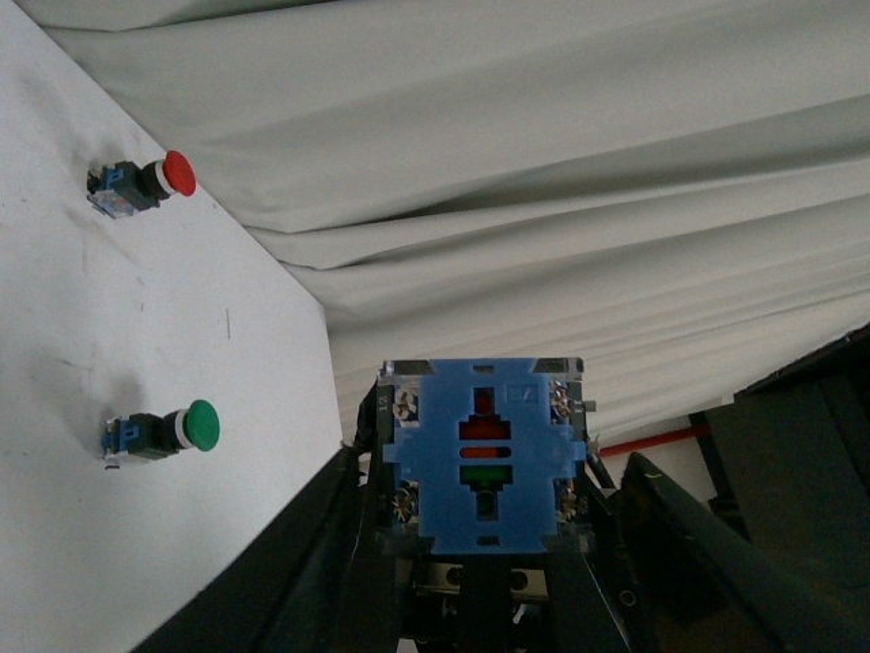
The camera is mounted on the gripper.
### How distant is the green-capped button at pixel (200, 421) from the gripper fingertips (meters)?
0.342 meters.

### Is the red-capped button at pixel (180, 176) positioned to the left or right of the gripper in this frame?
Left.

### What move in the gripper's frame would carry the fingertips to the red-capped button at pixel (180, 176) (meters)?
Left by 0.219 meters, down by 0.040 meters, forward by 0.372 meters.

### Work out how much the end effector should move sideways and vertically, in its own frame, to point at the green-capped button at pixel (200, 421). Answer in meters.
Left by 0.179 meters, down by 0.180 meters.

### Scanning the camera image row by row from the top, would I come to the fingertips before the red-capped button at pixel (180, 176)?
Nope.

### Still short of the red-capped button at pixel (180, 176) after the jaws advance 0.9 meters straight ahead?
Nope.

